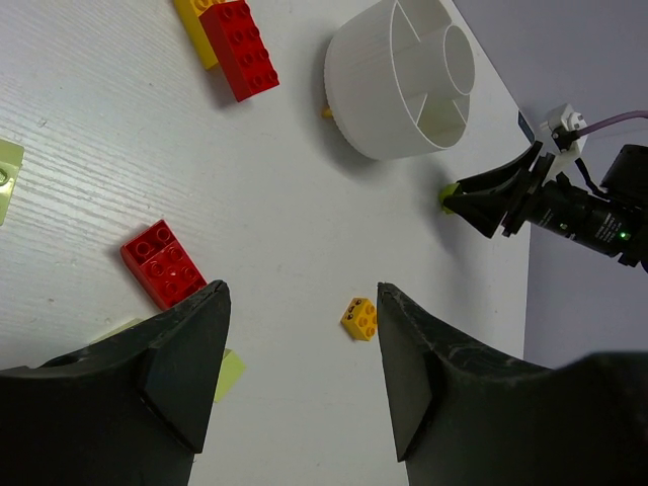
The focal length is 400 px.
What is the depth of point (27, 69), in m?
0.224
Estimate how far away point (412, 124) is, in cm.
33.8
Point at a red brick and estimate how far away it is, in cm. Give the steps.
Location: (164, 263)
Edges: (139, 282), (185, 251)
Span in the image = √((185 − 139)² + (282 − 251)²) = 55 px
Real span ≈ 3.5 cm
Depth = focal length × real span ÷ span in the image = 400 × 3.5 ÷ 55 = 25.5 cm
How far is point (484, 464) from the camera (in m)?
0.061
